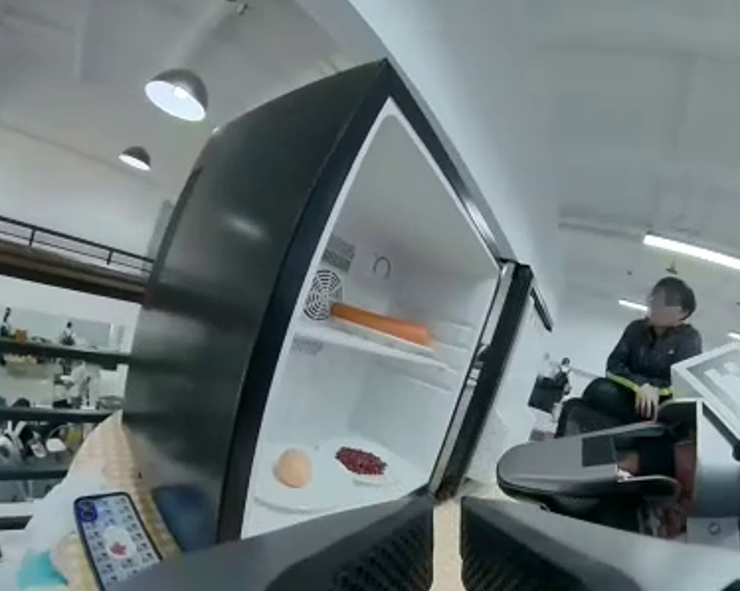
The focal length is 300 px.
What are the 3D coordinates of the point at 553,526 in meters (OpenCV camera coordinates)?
(0.050, 0.066, 0.058)

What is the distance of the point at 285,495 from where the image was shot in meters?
0.309

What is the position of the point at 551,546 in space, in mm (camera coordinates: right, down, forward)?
(43, 63, 49)

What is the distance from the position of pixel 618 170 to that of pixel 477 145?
6.612 ft

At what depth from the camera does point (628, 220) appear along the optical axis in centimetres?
293.9

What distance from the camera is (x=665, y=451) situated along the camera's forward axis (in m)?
0.099

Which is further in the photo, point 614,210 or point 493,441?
point 614,210

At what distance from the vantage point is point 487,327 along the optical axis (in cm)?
50.8

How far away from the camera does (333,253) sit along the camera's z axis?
49.8 cm

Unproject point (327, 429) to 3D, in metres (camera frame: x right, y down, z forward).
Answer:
(-0.088, 0.251, 0.539)

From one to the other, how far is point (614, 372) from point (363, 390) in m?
1.299

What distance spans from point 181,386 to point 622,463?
0.350 meters

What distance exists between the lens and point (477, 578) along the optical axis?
0.071 metres

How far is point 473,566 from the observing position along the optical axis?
0.075m

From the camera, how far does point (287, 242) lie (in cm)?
20.4

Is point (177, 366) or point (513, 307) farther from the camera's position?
point (513, 307)

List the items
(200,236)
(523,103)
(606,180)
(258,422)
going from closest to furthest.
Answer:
(258,422) < (200,236) < (523,103) < (606,180)

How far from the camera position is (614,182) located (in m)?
2.621

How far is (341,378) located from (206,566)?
0.512 metres

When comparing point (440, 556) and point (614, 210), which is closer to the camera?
point (440, 556)

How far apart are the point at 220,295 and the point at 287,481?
0.245 m

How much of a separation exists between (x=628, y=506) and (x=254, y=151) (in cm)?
40.8

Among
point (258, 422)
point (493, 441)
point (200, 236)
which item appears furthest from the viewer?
point (493, 441)
